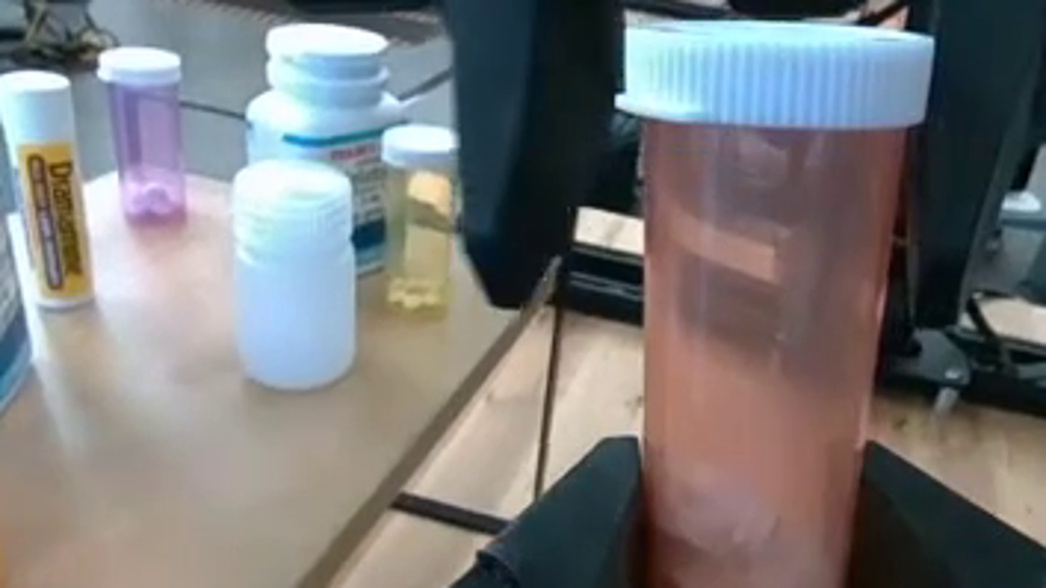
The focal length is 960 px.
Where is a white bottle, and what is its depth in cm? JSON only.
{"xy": [296, 282], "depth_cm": 27.0}
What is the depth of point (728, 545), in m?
0.09
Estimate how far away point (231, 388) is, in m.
0.28
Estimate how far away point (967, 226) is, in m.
0.09
